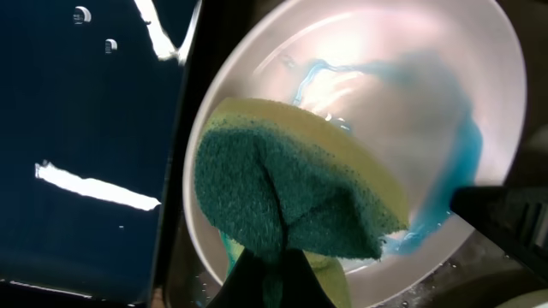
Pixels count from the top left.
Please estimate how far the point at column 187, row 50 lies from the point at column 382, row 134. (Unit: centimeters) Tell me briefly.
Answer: 13.0 cm or so.
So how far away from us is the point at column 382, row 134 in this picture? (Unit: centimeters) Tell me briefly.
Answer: Approximately 17.7 cm.
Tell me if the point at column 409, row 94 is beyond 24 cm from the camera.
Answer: Nope.
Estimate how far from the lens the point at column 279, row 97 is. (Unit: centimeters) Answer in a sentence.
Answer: I'd say 16.1 cm.
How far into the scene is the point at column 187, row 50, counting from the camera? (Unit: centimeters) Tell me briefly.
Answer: Roughly 15.9 cm.
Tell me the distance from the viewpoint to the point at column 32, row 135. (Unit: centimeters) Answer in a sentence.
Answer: The depth is 17.4 cm.
